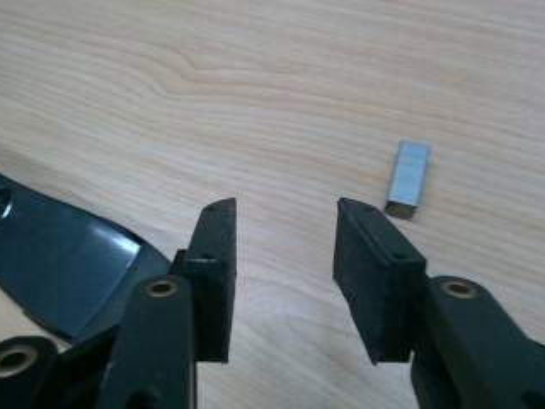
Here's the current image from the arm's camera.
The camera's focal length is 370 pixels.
Operator: Ignore everything else; how wide is the staple strip?
Robot: 0.5 inches
Operator: depth from camera for the staple strip
Robot: 6.3 inches
